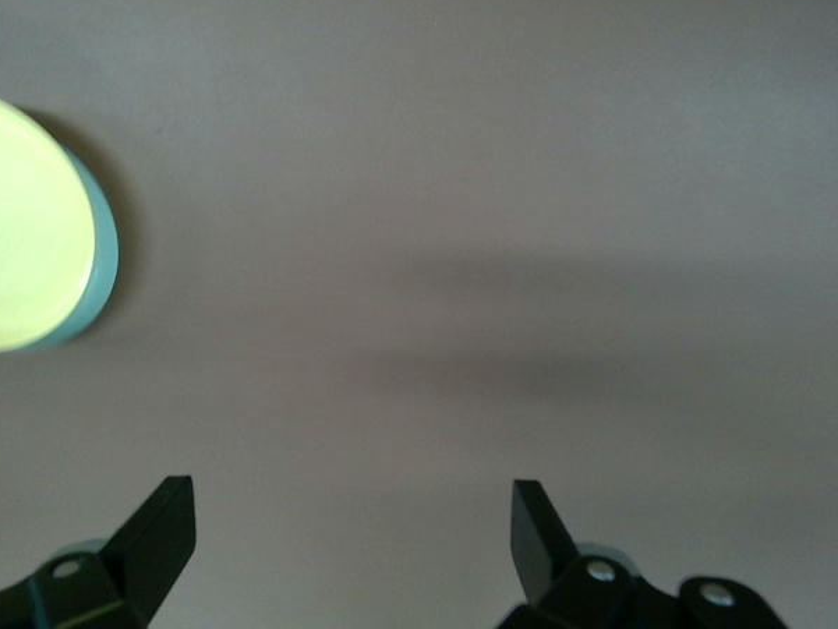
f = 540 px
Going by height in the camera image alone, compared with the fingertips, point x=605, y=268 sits higher.
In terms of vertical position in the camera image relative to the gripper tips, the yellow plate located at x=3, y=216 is further up.
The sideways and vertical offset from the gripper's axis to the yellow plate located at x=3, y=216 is 28 centimetres left and 9 centimetres up.
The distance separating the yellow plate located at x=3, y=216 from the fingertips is 39 centimetres.
